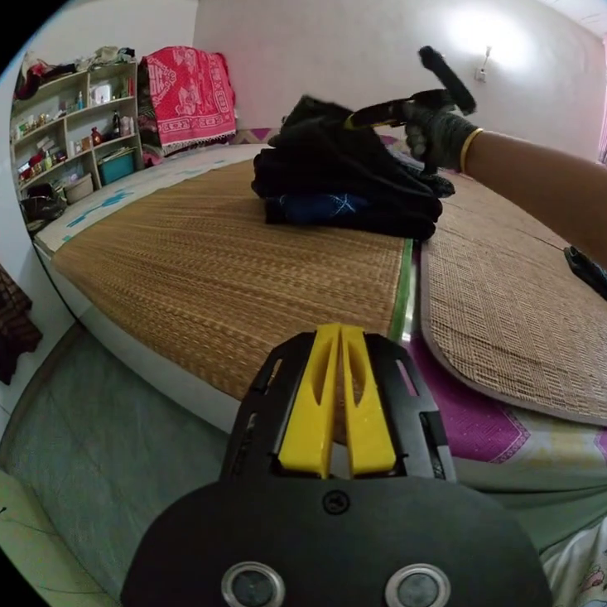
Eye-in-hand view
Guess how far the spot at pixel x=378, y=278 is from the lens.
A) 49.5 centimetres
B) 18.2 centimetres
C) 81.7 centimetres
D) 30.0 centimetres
D

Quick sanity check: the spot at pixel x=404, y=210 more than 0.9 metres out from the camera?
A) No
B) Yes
A

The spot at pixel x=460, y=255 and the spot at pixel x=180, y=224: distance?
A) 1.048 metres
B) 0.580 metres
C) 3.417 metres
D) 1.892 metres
B

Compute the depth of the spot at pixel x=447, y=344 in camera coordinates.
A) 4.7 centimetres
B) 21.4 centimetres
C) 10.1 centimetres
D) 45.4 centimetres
B

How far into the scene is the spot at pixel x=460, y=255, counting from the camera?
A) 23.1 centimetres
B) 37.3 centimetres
B

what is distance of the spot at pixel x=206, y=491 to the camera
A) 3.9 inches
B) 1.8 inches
B

